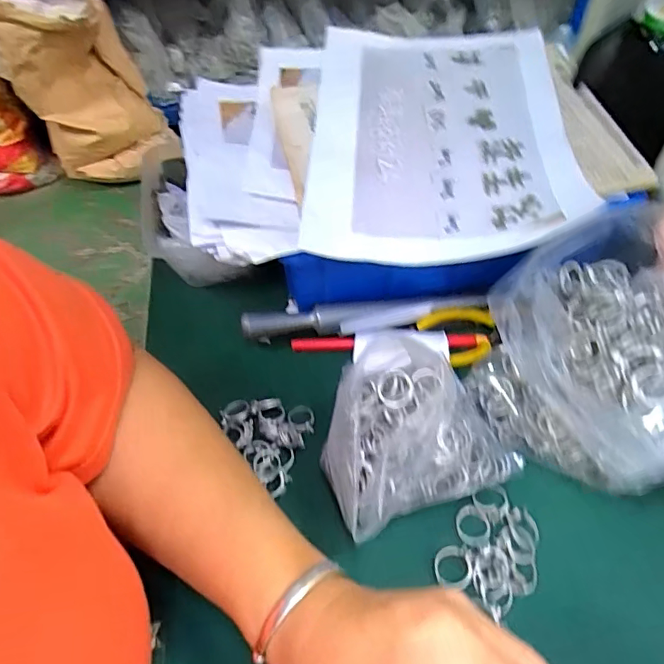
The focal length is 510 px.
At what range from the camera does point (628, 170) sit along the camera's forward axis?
1.255ft

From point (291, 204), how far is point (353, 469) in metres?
0.201

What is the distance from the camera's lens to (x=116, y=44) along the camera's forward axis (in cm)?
176.4

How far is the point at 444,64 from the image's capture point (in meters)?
0.473

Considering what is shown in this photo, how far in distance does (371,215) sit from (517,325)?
5.06 inches

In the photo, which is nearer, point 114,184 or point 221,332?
point 221,332

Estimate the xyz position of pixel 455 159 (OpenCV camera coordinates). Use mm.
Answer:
(100, -140, 410)

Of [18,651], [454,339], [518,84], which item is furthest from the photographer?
[518,84]

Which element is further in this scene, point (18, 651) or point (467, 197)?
point (467, 197)

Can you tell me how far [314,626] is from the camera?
0.675ft

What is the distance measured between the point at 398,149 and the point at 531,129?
113mm

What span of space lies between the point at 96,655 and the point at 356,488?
151mm

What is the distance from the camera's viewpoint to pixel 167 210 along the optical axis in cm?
40.9

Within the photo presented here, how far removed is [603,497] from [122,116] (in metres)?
1.858

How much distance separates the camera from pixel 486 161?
40.3 centimetres

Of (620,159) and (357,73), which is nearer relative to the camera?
(620,159)

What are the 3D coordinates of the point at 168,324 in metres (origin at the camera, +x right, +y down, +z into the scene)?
(-0.160, -0.007, 0.493)

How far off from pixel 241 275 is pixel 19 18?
5.263 feet

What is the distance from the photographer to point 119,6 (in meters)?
1.834

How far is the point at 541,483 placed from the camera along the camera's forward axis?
339mm

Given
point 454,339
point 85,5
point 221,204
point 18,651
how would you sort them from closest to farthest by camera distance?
point 18,651 < point 221,204 < point 454,339 < point 85,5

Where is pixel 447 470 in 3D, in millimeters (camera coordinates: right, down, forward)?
(71, 86, 312)

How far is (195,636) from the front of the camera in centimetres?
29.5
